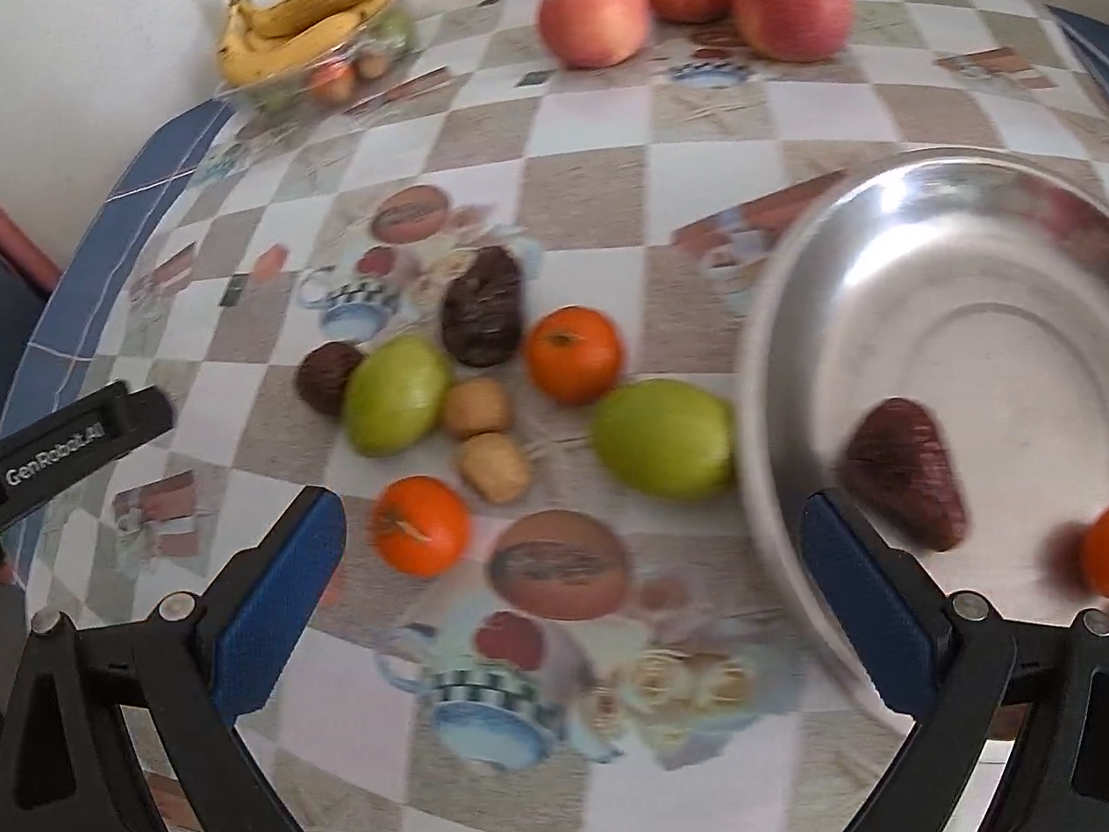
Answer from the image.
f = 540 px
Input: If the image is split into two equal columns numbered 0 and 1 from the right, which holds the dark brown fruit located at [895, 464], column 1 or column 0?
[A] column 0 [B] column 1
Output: [A]
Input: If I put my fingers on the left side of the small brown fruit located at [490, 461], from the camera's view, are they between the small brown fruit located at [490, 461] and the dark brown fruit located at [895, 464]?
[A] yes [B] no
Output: [B]
